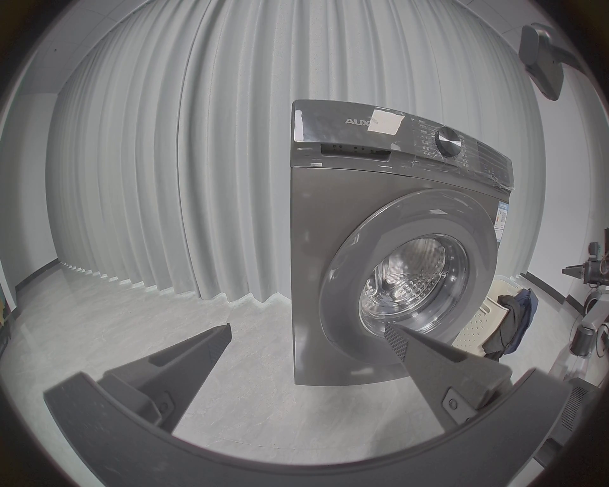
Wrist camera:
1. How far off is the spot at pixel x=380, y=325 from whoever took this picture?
401 millimetres.
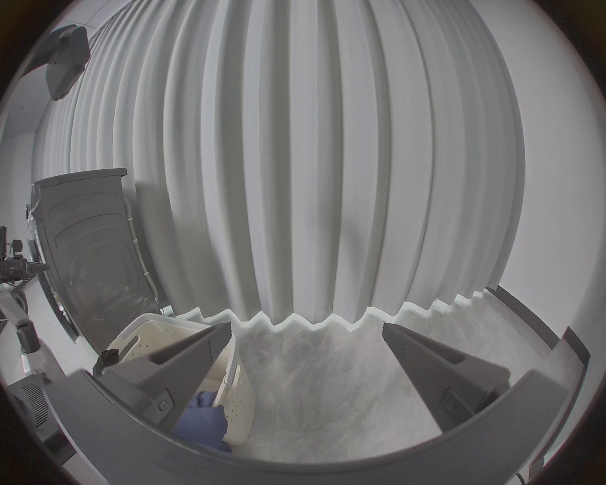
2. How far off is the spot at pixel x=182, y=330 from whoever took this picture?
383 millimetres.
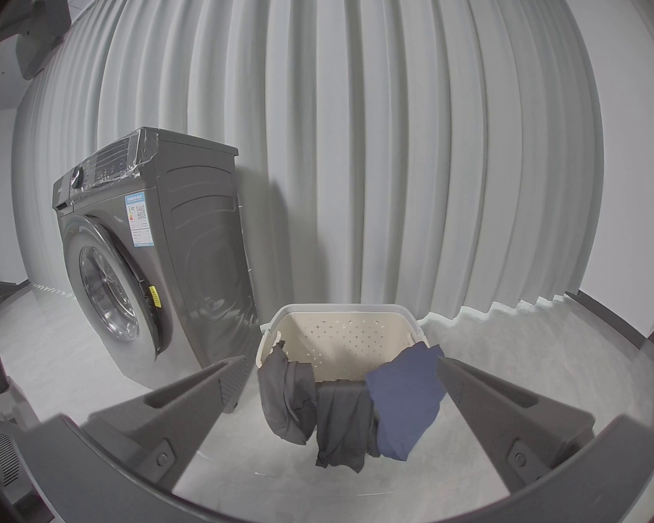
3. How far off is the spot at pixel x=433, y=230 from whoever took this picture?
814 millimetres.
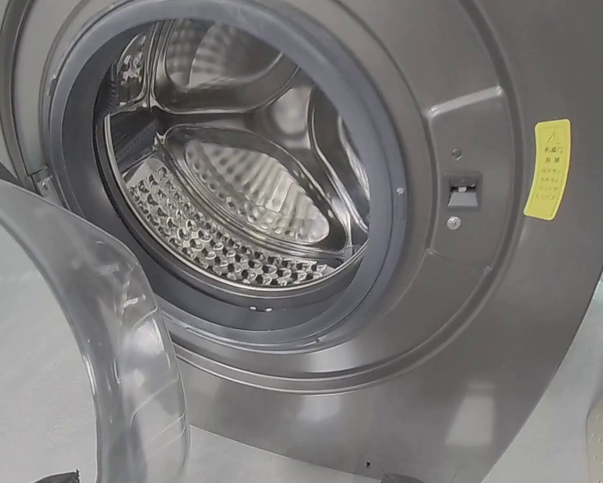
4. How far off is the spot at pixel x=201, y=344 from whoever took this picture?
328 millimetres.
